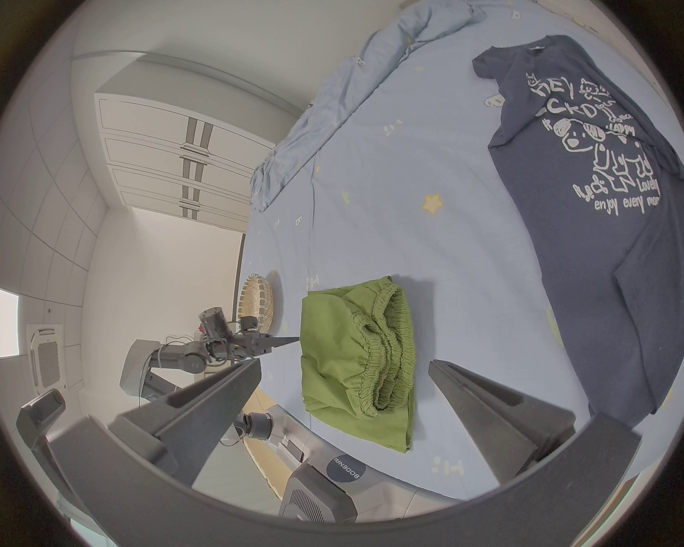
[request] Depth estimate for the point at <492, 191>, please.
(a) 0.190 metres
(b) 0.046 metres
(c) 0.094 metres
(d) 0.385 metres
[reply] (a)
[request] Depth estimate for the point at <251, 247>, please.
(a) 1.087 metres
(b) 0.542 metres
[reply] (a)
[request] Depth estimate for the point at <232, 310>, please.
(a) 1.770 metres
(b) 3.289 metres
[reply] (b)
